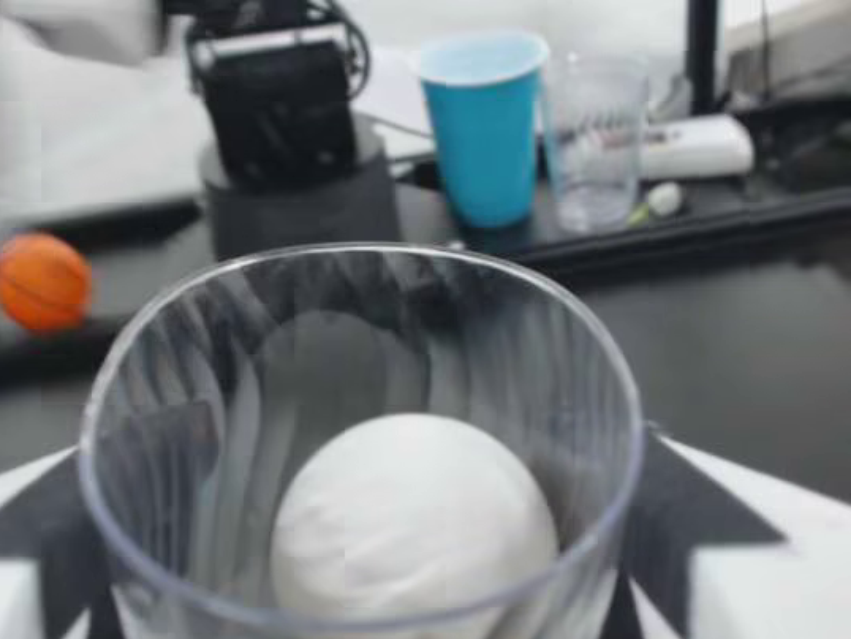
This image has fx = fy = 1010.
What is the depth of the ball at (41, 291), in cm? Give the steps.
Physical span ≈ 6.4 cm
Opposite edges: (41, 234), (41, 331)
Apparent span = 331 - 234 = 97 px
Depth = focal length × physical span / apparent span = 1010 × 6.4 / 97 = 66.6 cm
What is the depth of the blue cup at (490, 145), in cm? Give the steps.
Physical span ≈ 13.3 cm
Opposite edges: (479, 33), (498, 227)
Apparent span = √((498 - 479)² + (227 - 33)²) = 195 px
Depth = focal length × physical span / apparent span = 1010 × 13.3 / 195 = 68.9 cm
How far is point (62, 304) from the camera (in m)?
0.651
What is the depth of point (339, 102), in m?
0.585
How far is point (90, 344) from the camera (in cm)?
64.0
